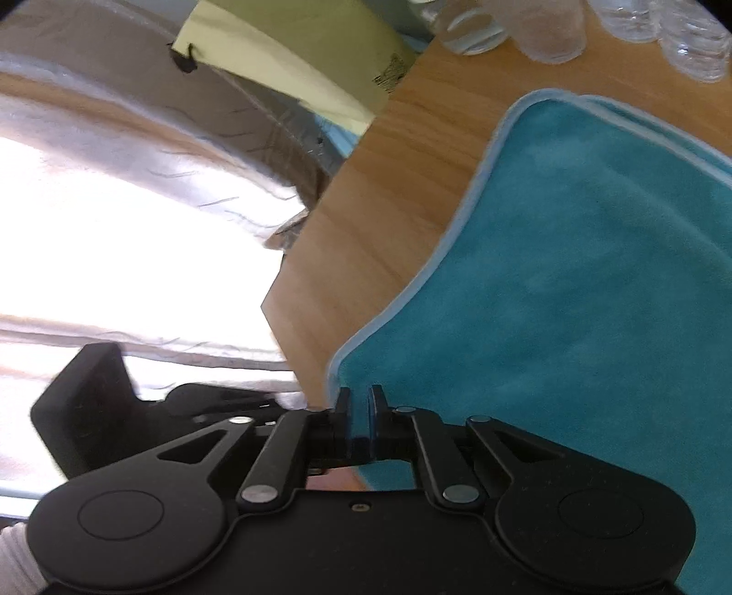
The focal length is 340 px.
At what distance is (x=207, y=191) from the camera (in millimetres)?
645

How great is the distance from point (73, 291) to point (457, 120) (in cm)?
84.3

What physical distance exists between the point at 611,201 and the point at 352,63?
0.28 meters

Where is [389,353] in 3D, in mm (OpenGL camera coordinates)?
(18, -25, -244)

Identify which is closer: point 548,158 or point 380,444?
point 380,444

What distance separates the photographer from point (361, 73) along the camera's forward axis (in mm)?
288

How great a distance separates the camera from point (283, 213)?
0.81 meters

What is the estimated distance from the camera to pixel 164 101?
0.47 meters

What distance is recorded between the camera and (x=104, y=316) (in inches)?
26.87

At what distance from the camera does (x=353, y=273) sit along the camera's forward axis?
0.29m

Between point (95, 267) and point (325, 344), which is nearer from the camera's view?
point (325, 344)

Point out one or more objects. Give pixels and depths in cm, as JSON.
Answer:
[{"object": "teal towel", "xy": [572, 284], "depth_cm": 16.2}]

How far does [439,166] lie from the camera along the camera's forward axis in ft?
0.77

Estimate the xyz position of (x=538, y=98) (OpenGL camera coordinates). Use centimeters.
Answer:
(12.1, 15.2, -17.8)

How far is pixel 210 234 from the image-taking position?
73.1 cm

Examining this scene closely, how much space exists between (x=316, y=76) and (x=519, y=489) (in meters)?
0.36

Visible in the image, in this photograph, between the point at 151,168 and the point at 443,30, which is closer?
the point at 443,30

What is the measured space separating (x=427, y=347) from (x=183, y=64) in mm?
423
